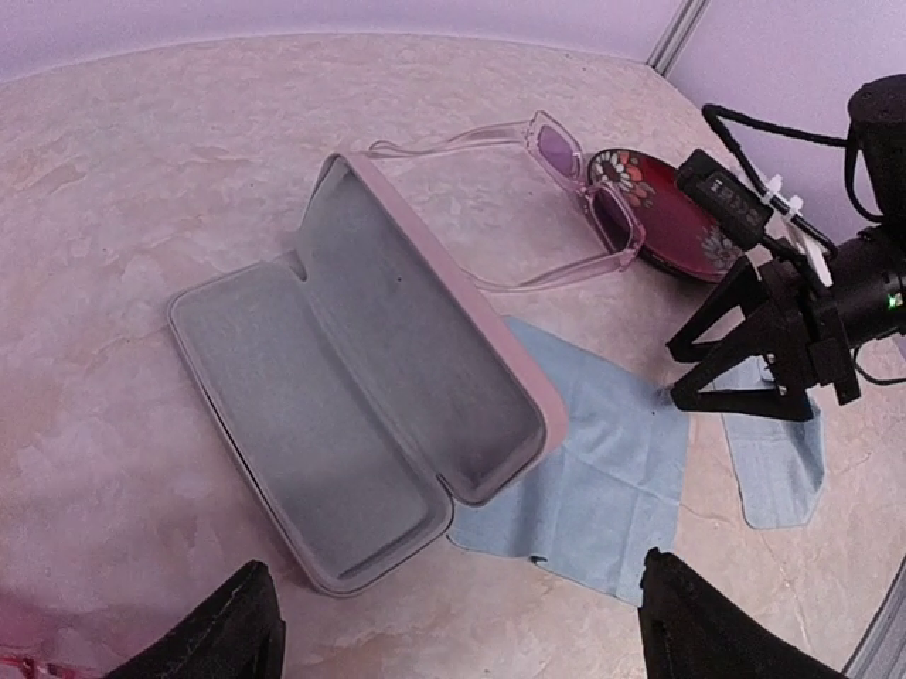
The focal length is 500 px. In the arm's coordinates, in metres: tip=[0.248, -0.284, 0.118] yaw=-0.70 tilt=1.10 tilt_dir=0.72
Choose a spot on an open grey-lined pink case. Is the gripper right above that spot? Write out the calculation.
Open grey-lined pink case: at (354, 395)
Where the gripper would land: (382, 620)
Gap right in the picture ≈ -0.017 m
Gap up in the picture ≈ 0.103 m
Picture right, in the arm's axes = (cos(yaw), sin(yaw)) = (cos(-0.70), sin(-0.70)) = (0.765, -0.644)
Picture up, in the arm's axes = (-sin(yaw), cos(yaw)) = (0.644, 0.765)
Move = gap right * picture right + gap up * picture up = -0.017 * (0.765, -0.644) + 0.103 * (0.644, 0.765) = (0.053, 0.090) m
Target = tip + move = (0.248, -0.284) + (0.053, 0.090) = (0.301, -0.194) m
Length of the move = sqrt(0.053^2 + 0.090^2) = 0.104 m
Lined up (within 0.02 m)? 0.104 >= 0.02, so no
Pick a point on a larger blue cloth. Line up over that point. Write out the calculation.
Larger blue cloth: at (609, 453)
Where the gripper would land: (382, 620)
Gap right in the picture ≈ 0.118 m
Gap up in the picture ≈ 0.085 m
Picture right, in the arm's axes = (cos(yaw), sin(yaw)) = (cos(-0.70), sin(-0.70)) = (0.765, -0.644)
Picture up, in the arm's axes = (-sin(yaw), cos(yaw)) = (0.644, 0.765)
Move = gap right * picture right + gap up * picture up = 0.118 * (0.765, -0.644) + 0.085 * (0.644, 0.765) = (0.145, -0.011) m
Target = tip + move = (0.248, -0.284) + (0.145, -0.011) = (0.393, -0.295) m
Length of the move = sqrt(0.145^2 + (-0.011)^2) = 0.145 m
Already lined up (within 0.02 m)? 0.145 >= 0.02, so no
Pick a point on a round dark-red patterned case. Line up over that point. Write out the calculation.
Round dark-red patterned case: at (664, 219)
Where the gripper would land: (382, 620)
Gap right in the picture ≈ 0.217 m
Gap up in the picture ≈ 0.295 m
Picture right, in the arm's axes = (cos(yaw), sin(yaw)) = (cos(-0.70), sin(-0.70)) = (0.765, -0.644)
Picture up, in the arm's axes = (-sin(yaw), cos(yaw)) = (0.644, 0.765)
Move = gap right * picture right + gap up * picture up = 0.217 * (0.765, -0.644) + 0.295 * (0.644, 0.765) = (0.356, 0.086) m
Target = tip + move = (0.248, -0.284) + (0.356, 0.086) = (0.604, -0.198) m
Length of the move = sqrt(0.356^2 + 0.086^2) = 0.366 m
Already lined up (within 0.02 m)? 0.366 >= 0.02, so no
